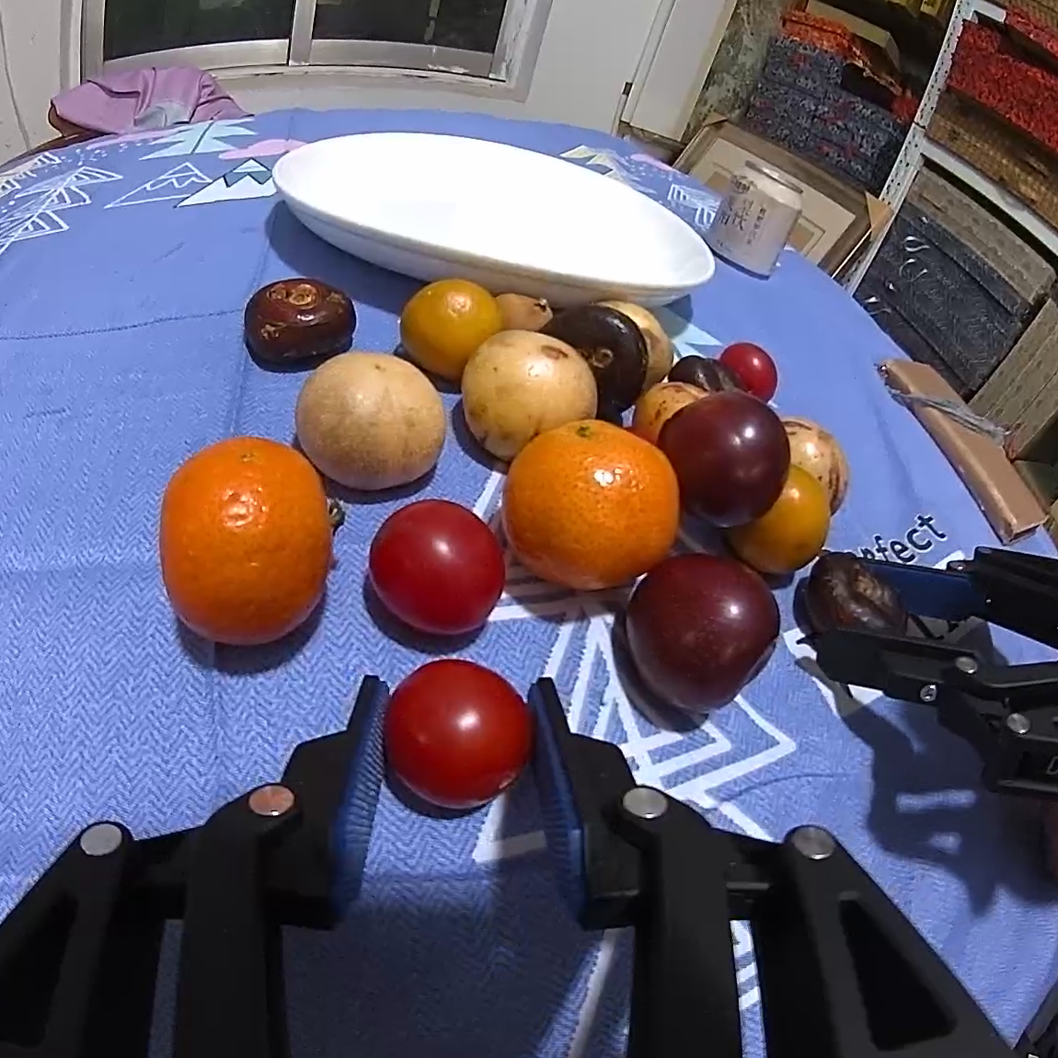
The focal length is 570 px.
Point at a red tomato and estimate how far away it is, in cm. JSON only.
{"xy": [458, 731], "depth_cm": 10.0}
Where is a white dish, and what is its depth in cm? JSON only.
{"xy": [493, 214], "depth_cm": 31.1}
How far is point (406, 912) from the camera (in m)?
0.099
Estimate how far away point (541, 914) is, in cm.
10.2
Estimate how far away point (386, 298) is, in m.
0.234
